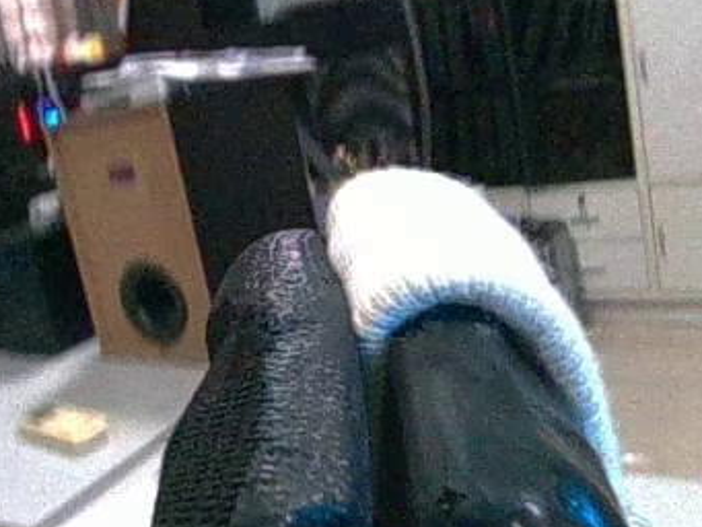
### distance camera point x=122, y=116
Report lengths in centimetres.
92 cm

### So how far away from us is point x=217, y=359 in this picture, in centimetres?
7 cm

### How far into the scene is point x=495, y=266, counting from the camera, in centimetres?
7 cm

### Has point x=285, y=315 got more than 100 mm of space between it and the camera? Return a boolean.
false

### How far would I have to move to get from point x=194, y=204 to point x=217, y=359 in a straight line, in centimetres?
87 cm

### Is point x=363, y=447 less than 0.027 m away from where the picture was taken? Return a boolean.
false

